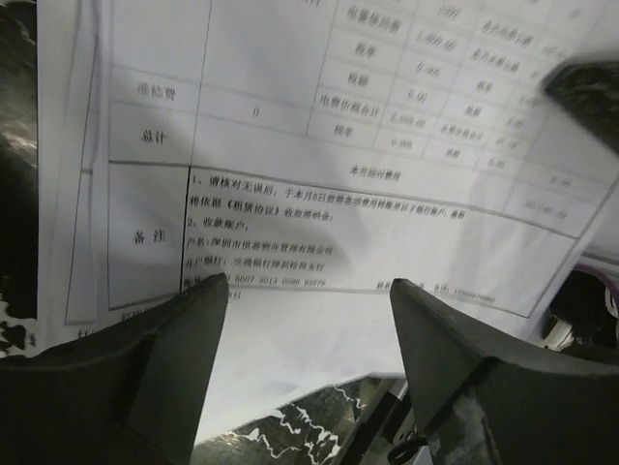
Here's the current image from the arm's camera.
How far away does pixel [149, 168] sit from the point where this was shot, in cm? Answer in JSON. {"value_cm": 11.8}
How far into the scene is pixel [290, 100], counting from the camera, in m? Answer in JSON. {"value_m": 0.130}
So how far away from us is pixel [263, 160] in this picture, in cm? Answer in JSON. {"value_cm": 13.5}
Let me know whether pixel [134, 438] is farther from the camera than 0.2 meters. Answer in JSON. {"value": false}
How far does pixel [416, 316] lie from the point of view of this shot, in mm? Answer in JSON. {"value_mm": 117}
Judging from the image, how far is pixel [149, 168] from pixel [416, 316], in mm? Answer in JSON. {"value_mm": 96}
